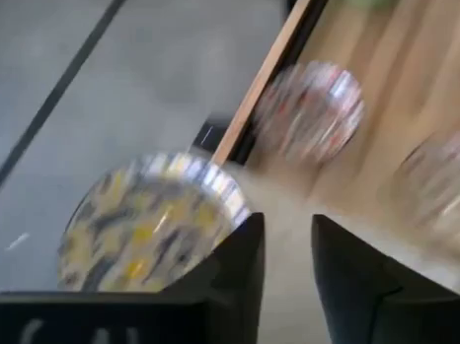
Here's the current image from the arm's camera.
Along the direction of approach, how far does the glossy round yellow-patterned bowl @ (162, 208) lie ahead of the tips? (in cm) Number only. 10.4
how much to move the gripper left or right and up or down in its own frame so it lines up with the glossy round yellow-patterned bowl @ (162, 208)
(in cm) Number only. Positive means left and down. [+8.2, +4.2]
